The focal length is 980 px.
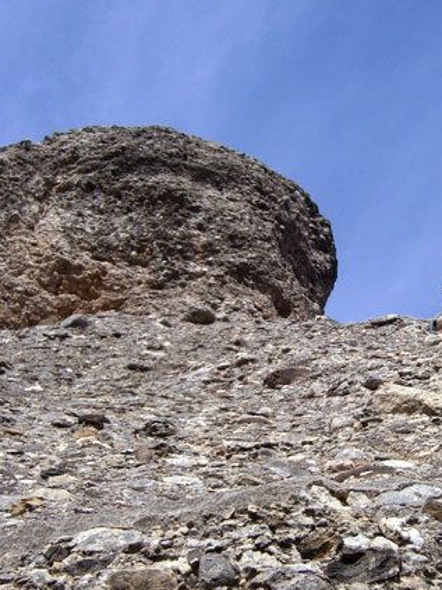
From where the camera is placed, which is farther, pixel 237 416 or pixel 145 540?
pixel 237 416

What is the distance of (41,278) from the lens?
12956 mm

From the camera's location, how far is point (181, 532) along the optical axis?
16.1ft

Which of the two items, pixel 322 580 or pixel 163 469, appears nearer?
pixel 322 580

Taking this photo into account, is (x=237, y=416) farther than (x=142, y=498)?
Yes

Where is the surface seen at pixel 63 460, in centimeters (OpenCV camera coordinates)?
(-107, 113, 672)

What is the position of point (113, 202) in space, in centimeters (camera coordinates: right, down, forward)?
(-148, -127, 1381)

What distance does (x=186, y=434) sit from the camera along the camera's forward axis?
24.7ft

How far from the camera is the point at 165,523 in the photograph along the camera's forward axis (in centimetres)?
505

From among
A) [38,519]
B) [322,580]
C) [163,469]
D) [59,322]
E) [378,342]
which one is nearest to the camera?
[322,580]

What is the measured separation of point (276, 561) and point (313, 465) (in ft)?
5.95

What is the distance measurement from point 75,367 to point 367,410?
346 cm

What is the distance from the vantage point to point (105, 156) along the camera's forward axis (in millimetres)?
14264

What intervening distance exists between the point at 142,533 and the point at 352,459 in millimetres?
1864

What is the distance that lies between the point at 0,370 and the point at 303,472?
4.09 meters

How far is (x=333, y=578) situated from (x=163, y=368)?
216 inches

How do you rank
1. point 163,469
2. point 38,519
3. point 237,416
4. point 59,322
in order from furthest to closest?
1. point 59,322
2. point 237,416
3. point 163,469
4. point 38,519

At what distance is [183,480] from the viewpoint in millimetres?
6300

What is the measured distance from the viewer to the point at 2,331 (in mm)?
11575

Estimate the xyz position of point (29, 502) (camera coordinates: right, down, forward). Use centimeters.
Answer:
(-111, 121, 577)

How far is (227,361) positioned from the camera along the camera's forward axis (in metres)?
9.70

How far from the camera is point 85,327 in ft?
36.7

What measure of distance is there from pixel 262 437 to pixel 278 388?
1479 mm
